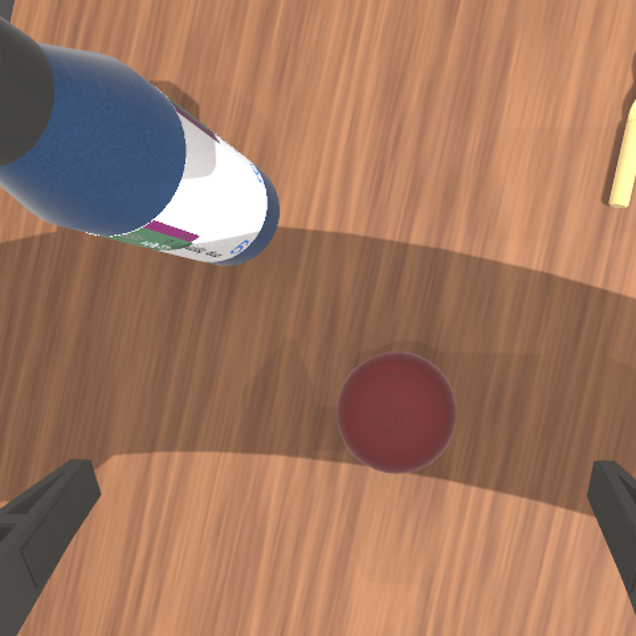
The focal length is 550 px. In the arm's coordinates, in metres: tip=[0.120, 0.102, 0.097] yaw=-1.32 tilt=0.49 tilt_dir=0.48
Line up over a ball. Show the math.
Ball: pixel (396, 412)
Going straight down, the gripper lands at: (392, 413)
Offset right in the image ~ 0.001 m
Offset up in the image ~ 0.001 m
Image right, in the arm's axes = (cos(yaw), sin(yaw)) = (cos(-1.32), sin(-1.32)) = (0.248, -0.969)
Image up, in the arm's axes = (-sin(yaw), cos(yaw)) = (0.969, 0.248)
Move = offset right * image right + offset up * image up = 0.001 * (0.248, -0.969) + 0.001 * (0.969, 0.248) = (0.001, -0.001) m
Goal = tip + move = (0.120, 0.102) + (0.001, -0.001) = (0.121, 0.101) m
Distance to move = sqrt(0.001**2 + (-0.001)**2) = 0.001 m
Lined up already (within 0.02 m)? 0.001 < 0.02, so yes
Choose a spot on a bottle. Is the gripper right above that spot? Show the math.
Bottle: pixel (62, 133)
Going straight down, the gripper lands at: (392, 413)
Offset right in the image ~ -0.061 m
Offset up in the image ~ 0.069 m
Image right, in the arm's axes = (cos(yaw), sin(yaw)) = (cos(-1.32), sin(-1.32)) = (0.248, -0.969)
Image up, in the arm's axes = (-sin(yaw), cos(yaw)) = (0.969, 0.248)
Move = offset right * image right + offset up * image up = -0.061 * (0.248, -0.969) + 0.069 * (0.969, 0.248) = (0.052, 0.076) m
Goal = tip + move = (0.120, 0.102) + (0.052, 0.076) = (0.172, 0.178) m
Distance to move = sqrt(0.052**2 + 0.076**2) = 0.092 m
Lined up (within 0.02 m)? 0.092 >= 0.02, so no
